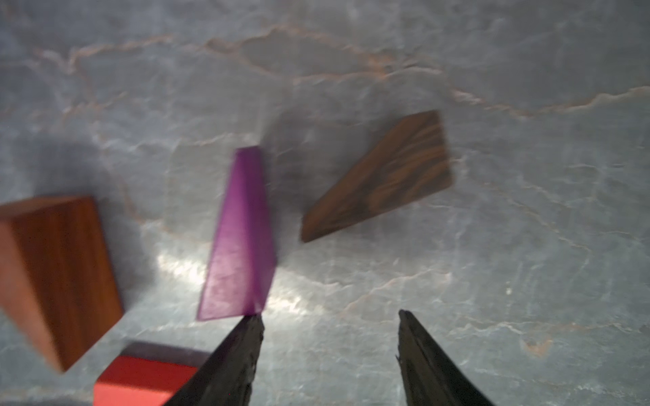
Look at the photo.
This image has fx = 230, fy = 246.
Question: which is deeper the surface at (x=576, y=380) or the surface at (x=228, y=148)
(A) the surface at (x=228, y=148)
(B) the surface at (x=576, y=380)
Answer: B

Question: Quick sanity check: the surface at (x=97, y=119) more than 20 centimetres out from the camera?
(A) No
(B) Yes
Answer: A

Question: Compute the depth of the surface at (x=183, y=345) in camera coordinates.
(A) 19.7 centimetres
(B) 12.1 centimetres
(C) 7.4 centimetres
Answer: B

